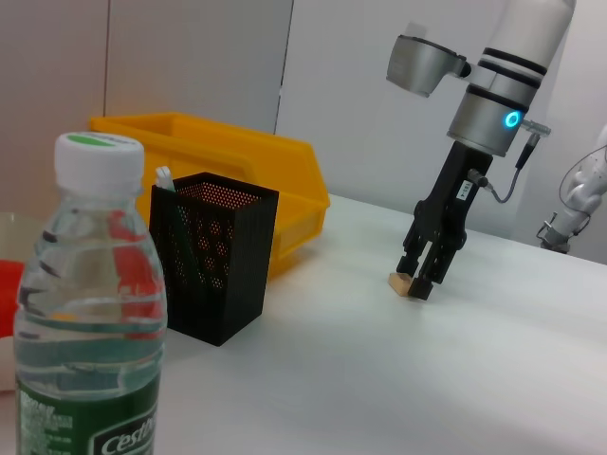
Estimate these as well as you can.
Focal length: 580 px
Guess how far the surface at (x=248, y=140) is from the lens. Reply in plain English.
About 64.9 centimetres.
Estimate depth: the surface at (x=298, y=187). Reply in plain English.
64.1 centimetres.
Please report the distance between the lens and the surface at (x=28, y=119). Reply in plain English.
The camera is 50.9 centimetres from the surface at (x=28, y=119).
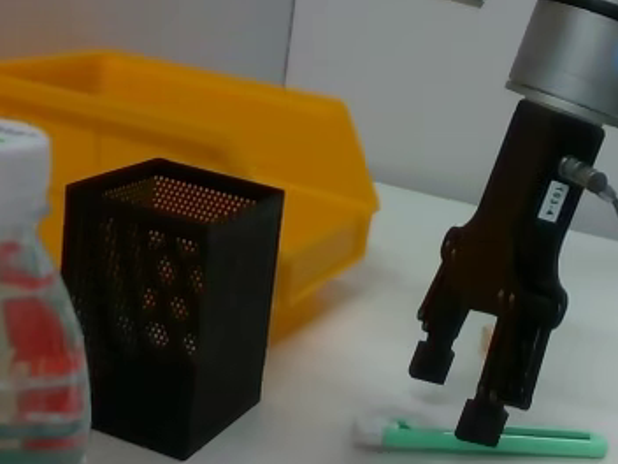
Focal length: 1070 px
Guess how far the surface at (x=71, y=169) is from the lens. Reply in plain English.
About 60.7 centimetres.
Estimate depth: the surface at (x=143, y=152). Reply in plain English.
57.9 centimetres.
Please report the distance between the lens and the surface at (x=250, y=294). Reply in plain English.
The camera is 48.6 centimetres from the surface at (x=250, y=294).
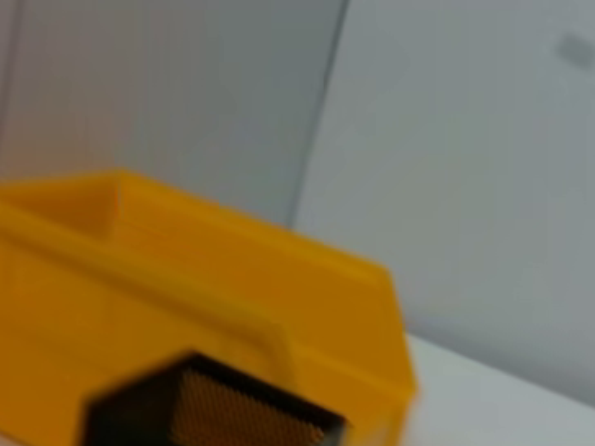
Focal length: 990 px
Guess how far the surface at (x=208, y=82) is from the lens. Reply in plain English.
About 68.1 centimetres.
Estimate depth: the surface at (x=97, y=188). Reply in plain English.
58.3 centimetres.
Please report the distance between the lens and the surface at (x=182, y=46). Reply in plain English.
The camera is 63.5 centimetres from the surface at (x=182, y=46).
